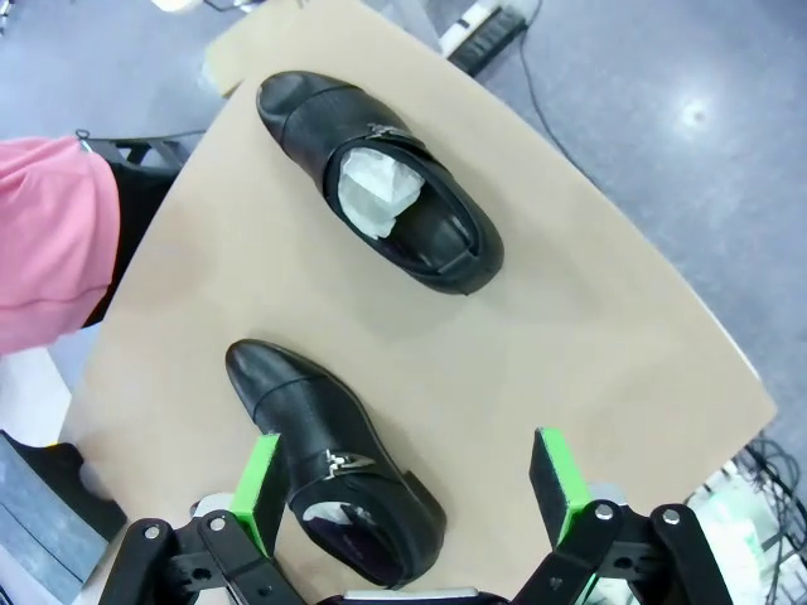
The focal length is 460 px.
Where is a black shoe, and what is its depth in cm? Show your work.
Position in the image: (444, 240)
Edge pixels: (338, 216), (420, 142)
Size in the image = √((420 - 338)² + (216 - 142)²) = 110 px
Real size ≈ 7.8 cm
Distance from the camera = focal length × real size / size in the image = 460 × 7.8 / 110 = 32.6 cm
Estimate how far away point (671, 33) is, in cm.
97.1
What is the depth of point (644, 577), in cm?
8.1
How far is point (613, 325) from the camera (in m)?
0.346
